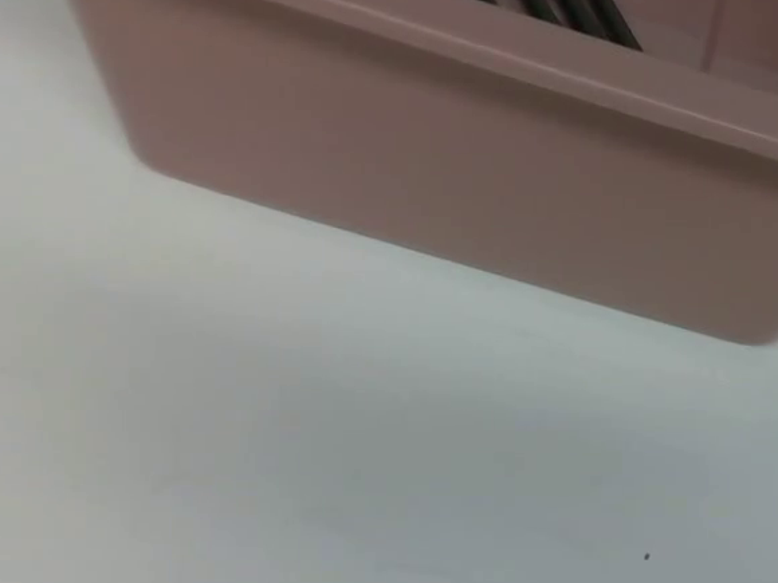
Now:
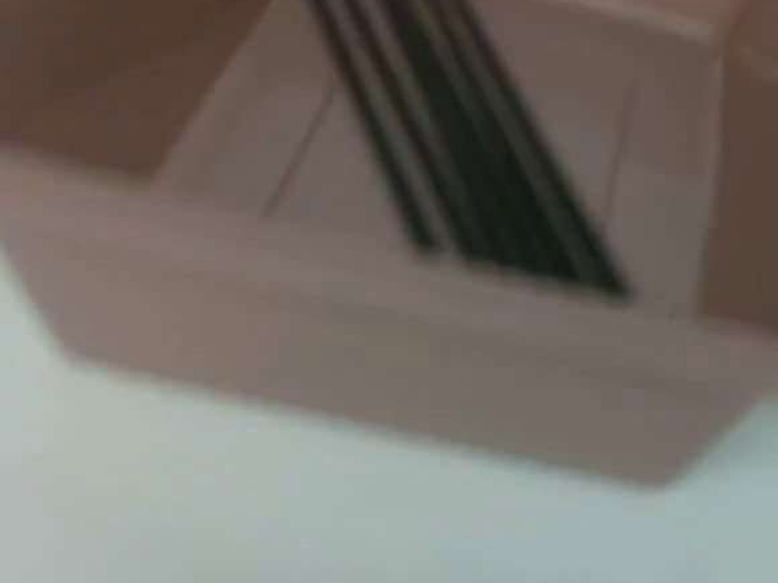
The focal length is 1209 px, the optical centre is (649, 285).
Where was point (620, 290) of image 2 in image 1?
hidden
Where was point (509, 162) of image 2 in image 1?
[603, 11]
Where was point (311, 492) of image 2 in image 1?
[400, 313]
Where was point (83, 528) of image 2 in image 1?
[161, 330]
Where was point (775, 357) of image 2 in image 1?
out of view
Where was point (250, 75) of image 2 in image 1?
out of view
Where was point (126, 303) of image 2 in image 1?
[216, 84]
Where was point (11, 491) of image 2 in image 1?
[85, 287]
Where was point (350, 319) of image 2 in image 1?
[460, 104]
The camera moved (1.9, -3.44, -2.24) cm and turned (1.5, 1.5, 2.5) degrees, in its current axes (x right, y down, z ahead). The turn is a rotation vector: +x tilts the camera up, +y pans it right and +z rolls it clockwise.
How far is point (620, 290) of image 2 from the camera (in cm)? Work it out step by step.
Same point in image 1: hidden, so can't triangulate
Estimated depth ≈ 37.1 cm
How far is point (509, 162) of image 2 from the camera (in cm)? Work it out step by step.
Same point in image 1: (603, 11)
Lens distortion: small
With the camera's turn undone = (603, 11) rotated by (-1.5, -1.5, -2.5) degrees = (560, 47)
Shift in y = 47 - 162 = -115 px
Pixels from centre = 47 - 285 = -238 px
Depth = (focal length * move down - pixels from centre * move ahead) / shift = (1209 * (-3.44) - (-238) * (-2.24)) / (-115) = (-4158.96 - 533.12) / (-115) = -4692.08 / (-115) = 40.8 cm
